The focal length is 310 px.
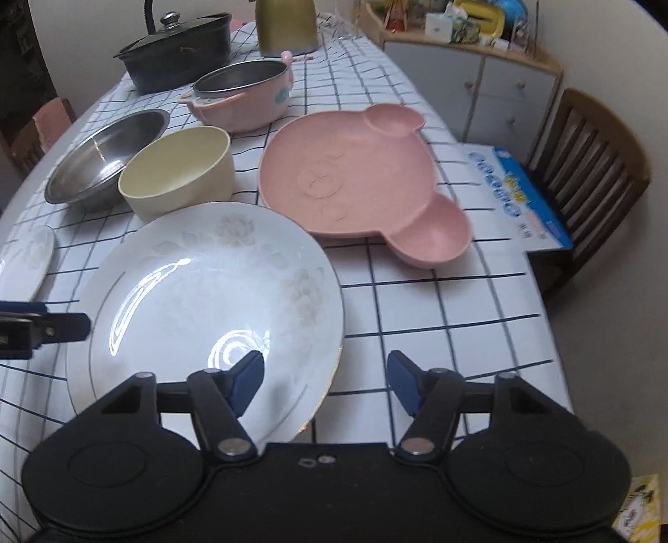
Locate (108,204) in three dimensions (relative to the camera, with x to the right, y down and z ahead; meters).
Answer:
(-0.251, -0.092, 0.281)

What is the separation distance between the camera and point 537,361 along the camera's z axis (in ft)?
0.590

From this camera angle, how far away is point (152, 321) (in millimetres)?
208

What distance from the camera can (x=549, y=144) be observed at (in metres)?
0.713

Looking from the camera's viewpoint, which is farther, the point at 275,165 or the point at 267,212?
the point at 275,165

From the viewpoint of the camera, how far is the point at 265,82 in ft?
0.934

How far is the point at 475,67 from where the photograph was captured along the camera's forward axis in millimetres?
617

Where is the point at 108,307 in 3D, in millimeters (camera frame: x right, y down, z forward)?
(-173, 17, 200)

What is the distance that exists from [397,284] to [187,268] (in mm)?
163

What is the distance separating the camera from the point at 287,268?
0.207 m

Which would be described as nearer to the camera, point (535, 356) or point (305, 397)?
point (305, 397)

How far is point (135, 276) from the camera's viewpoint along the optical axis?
0.216 meters

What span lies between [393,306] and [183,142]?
0.253m

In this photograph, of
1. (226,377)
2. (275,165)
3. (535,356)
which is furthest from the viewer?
(275,165)

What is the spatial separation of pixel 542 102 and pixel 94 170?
1.146 meters

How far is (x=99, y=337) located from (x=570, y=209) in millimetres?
1021

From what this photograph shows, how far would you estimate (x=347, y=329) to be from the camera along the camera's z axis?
20.2 centimetres

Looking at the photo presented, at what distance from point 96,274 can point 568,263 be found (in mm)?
926

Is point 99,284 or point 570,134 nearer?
point 99,284

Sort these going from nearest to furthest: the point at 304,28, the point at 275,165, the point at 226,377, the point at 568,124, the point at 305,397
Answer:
the point at 226,377 → the point at 305,397 → the point at 275,165 → the point at 304,28 → the point at 568,124

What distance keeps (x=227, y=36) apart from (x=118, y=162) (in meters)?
0.399

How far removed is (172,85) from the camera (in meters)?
0.479

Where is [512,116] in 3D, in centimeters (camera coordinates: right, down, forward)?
(57.8, -53.0, 73.8)
